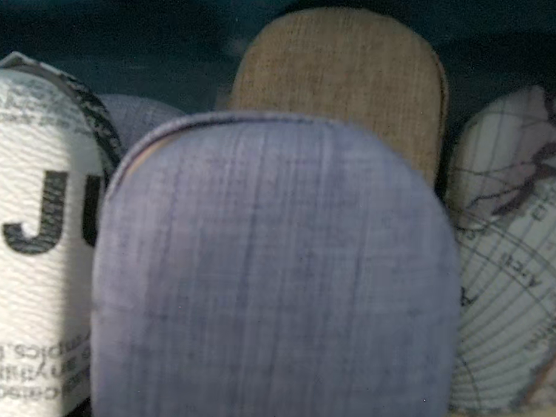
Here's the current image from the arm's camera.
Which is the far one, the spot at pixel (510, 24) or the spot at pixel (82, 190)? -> the spot at pixel (510, 24)
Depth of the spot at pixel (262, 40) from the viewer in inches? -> approx. 4.8 inches
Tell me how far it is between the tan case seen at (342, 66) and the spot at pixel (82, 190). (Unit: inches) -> approx. 2.9 inches
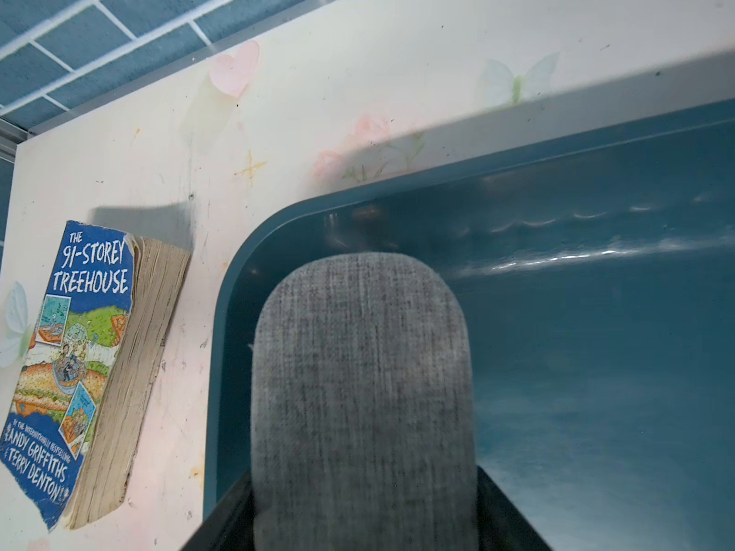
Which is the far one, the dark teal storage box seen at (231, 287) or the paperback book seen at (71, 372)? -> the paperback book
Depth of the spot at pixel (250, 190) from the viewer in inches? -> approx. 9.7 inches
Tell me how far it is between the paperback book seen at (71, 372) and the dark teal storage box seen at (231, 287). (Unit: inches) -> approx. 7.8 inches
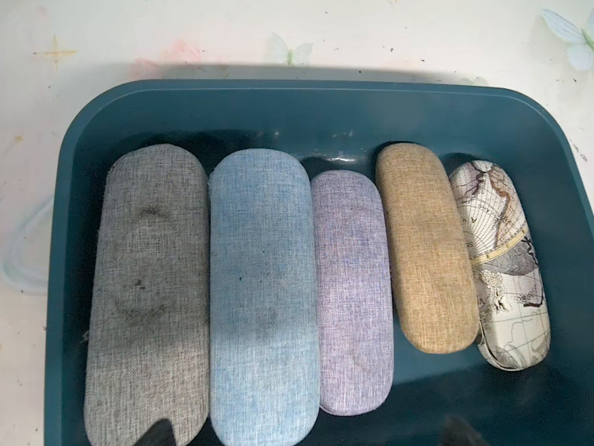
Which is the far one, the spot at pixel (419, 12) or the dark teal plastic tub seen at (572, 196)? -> the spot at pixel (419, 12)
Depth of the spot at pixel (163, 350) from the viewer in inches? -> approx. 7.0 inches
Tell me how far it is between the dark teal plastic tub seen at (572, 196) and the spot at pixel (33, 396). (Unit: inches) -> approx. 15.5 inches
